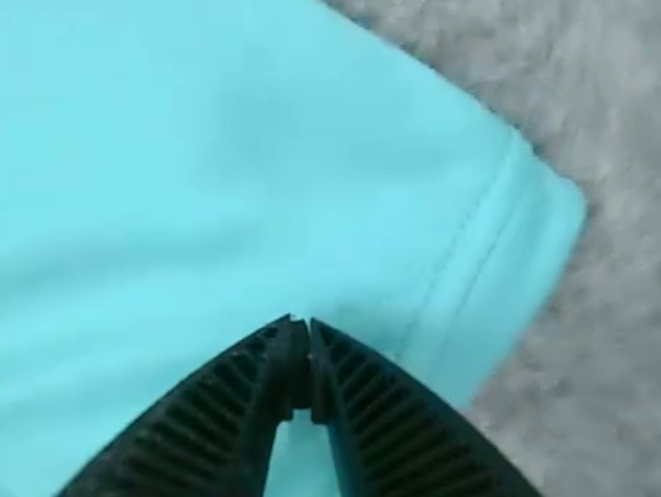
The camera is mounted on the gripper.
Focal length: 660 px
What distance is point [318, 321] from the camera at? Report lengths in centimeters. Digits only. 13.2
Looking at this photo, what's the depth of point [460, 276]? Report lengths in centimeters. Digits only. 14.2
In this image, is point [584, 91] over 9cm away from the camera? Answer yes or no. yes
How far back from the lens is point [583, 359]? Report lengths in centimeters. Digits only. 16.2
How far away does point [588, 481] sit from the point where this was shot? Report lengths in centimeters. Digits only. 17.4
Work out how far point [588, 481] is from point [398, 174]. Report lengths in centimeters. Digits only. 10.1
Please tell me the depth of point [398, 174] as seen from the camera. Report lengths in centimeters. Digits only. 13.9
